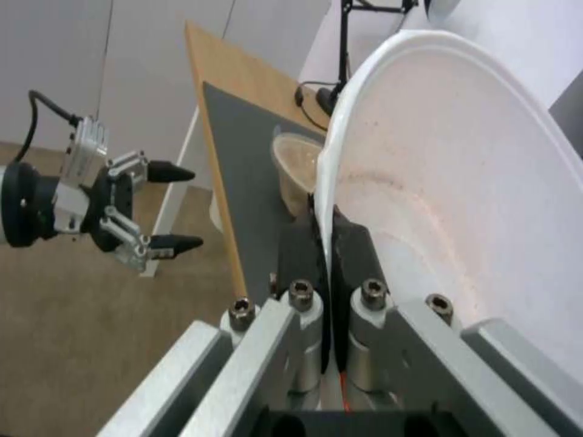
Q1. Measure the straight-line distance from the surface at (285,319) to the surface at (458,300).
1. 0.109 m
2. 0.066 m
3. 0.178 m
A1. 3

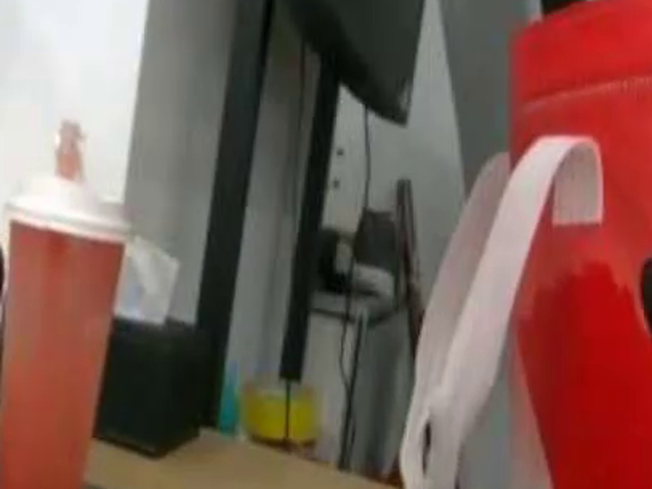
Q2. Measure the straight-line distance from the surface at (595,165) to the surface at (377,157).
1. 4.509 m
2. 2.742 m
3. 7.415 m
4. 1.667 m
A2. 2

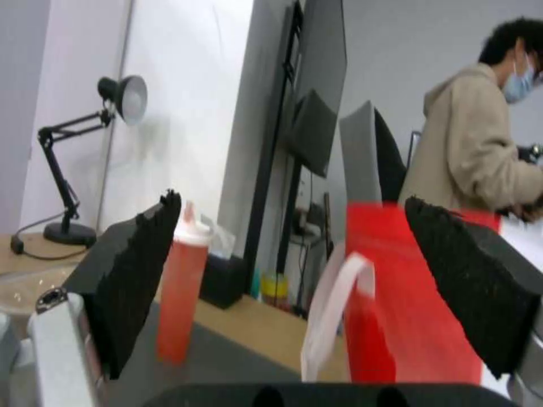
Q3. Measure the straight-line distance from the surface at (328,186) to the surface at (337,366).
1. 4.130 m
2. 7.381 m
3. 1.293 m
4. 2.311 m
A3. 4

